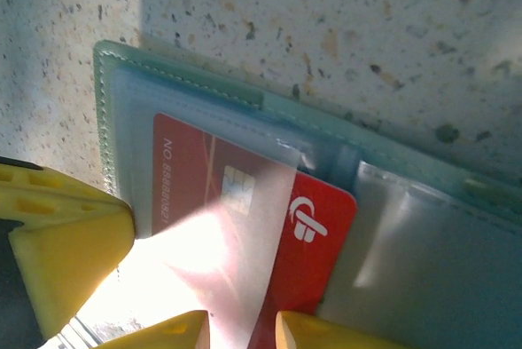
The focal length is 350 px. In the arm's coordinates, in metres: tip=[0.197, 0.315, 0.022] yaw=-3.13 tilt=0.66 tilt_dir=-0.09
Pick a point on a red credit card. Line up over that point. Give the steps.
Red credit card: pixel (251, 231)
Going straight down, the gripper lands at: (257, 315)
Offset right in the image ~ -0.002 m
Offset up in the image ~ 0.027 m
Image right, in the arm's axes = (cos(yaw), sin(yaw)) = (cos(-3.13), sin(-3.13)) = (-1.000, -0.012)
Image up, in the arm's axes = (-sin(yaw), cos(yaw)) = (0.012, -1.000)
Move = offset right * image right + offset up * image up = -0.002 * (-1.000, -0.012) + 0.027 * (0.012, -1.000) = (0.002, -0.027) m
Goal = tip + move = (0.197, 0.315) + (0.002, -0.027) = (0.199, 0.288) m
Length of the move = sqrt(0.002**2 + (-0.027)**2) = 0.027 m
Lined up before the move (within 0.02 m)? 0.027 >= 0.02, so no
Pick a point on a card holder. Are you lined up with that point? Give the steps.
Card holder: pixel (426, 277)
Going straight down, the gripper lands at: (257, 315)
Offset right in the image ~ 0.037 m
Offset up in the image ~ 0.028 m
Image right, in the arm's axes = (cos(yaw), sin(yaw)) = (cos(-3.13), sin(-3.13)) = (-1.000, -0.012)
Image up, in the arm's axes = (-sin(yaw), cos(yaw)) = (0.012, -1.000)
Move = offset right * image right + offset up * image up = 0.037 * (-1.000, -0.012) + 0.028 * (0.012, -1.000) = (-0.037, -0.028) m
Goal = tip + move = (0.197, 0.315) + (-0.037, -0.028) = (0.160, 0.287) m
Length of the move = sqrt((-0.037)**2 + (-0.028)**2) = 0.046 m
Lined up (within 0.02 m)? 0.046 >= 0.02, so no
